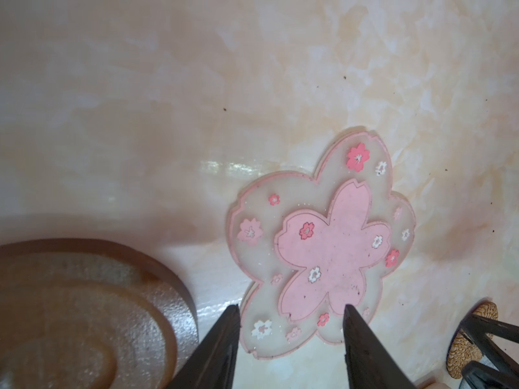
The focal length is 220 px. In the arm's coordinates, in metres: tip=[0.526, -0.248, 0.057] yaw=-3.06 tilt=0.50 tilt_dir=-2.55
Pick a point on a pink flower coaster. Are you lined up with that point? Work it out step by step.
Pink flower coaster: pixel (318, 245)
Going straight down, the gripper lands at: (259, 267)
Error right in the picture ≈ 0.040 m
Error up in the picture ≈ 0.006 m
Picture right, in the arm's axes = (cos(yaw), sin(yaw)) = (cos(-3.06), sin(-3.06)) = (-0.997, -0.082)
Picture up, in the arm's axes = (-sin(yaw), cos(yaw)) = (0.082, -0.997)
Move = error right × picture right + error up × picture up = 0.040 × (-0.997, -0.082) + 0.006 × (0.082, -0.997) = (-0.039, -0.009) m
New position = tip + move = (0.526, -0.248) + (-0.039, -0.009) = (0.487, -0.257) m
Length of the move = √((-0.039)² + (-0.009)²) = 0.040 m
Lined up (within 0.02 m)? 0.040 ≥ 0.02, so no
